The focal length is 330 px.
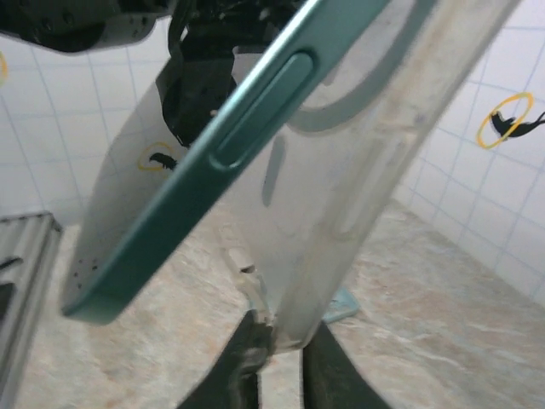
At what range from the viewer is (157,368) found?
398 mm

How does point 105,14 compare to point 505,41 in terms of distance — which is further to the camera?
point 505,41

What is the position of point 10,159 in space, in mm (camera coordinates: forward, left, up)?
(609, 490, 84)

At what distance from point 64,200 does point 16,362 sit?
366 mm

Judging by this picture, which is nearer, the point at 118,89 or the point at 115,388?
the point at 115,388

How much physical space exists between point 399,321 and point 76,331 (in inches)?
17.47

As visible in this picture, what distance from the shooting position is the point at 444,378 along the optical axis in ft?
1.31

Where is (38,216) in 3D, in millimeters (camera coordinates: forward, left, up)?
(672, 483, -22)

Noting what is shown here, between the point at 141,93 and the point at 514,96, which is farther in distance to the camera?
the point at 141,93

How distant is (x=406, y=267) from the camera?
577 millimetres

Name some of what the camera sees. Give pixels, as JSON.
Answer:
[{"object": "clear case", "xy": [341, 196]}, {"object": "teal phone", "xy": [247, 136]}]

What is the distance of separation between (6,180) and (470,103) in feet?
2.84

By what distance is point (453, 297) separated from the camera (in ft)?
1.70

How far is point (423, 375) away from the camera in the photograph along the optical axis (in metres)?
0.40

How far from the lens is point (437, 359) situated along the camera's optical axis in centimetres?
42.2

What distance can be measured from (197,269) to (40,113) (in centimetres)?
40.0

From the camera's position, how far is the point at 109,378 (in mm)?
384

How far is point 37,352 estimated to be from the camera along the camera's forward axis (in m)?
0.41
